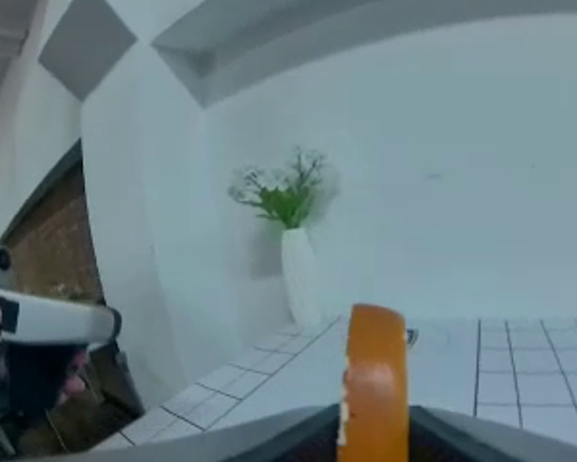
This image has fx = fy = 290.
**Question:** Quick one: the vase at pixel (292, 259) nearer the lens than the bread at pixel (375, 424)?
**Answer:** No

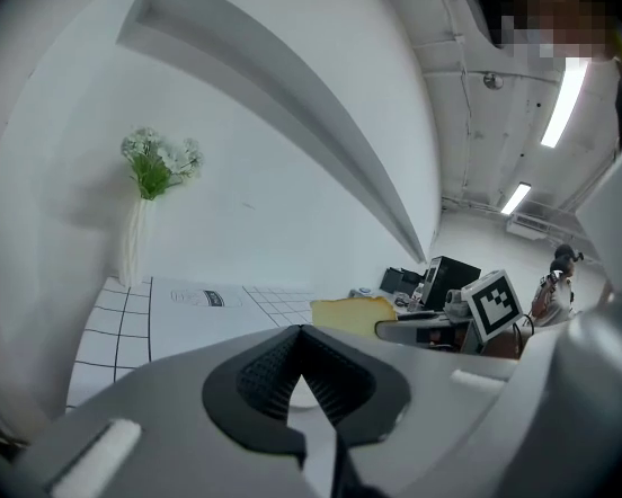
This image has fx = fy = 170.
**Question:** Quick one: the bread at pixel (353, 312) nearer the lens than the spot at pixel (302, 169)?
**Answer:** Yes

